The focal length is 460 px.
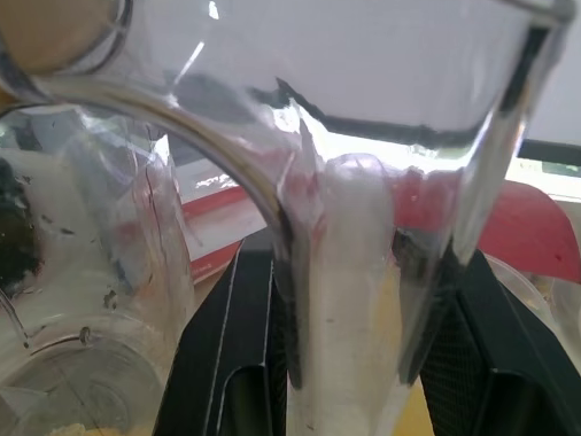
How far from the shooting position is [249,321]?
0.06m

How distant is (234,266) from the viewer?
0.07 metres

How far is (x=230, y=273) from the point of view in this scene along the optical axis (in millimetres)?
71

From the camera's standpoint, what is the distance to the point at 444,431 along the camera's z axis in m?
0.07

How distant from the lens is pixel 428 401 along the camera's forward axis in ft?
0.24

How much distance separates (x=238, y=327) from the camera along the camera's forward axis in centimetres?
6.4

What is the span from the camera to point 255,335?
0.06m
